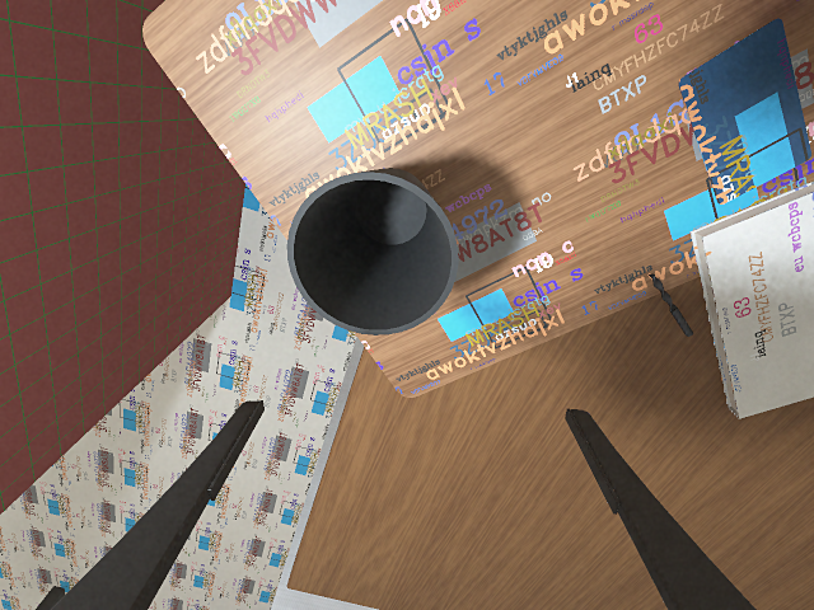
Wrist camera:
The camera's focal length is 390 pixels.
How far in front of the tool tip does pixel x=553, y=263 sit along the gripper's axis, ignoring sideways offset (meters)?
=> 0.165 m
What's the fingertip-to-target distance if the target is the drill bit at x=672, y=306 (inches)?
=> 9.7 in
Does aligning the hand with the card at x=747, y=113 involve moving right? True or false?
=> true
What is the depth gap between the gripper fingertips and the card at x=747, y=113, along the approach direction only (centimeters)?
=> 15.8 cm
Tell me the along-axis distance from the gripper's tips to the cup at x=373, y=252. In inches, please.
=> 5.7 in
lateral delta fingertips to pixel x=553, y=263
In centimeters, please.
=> 9.8 cm to the right
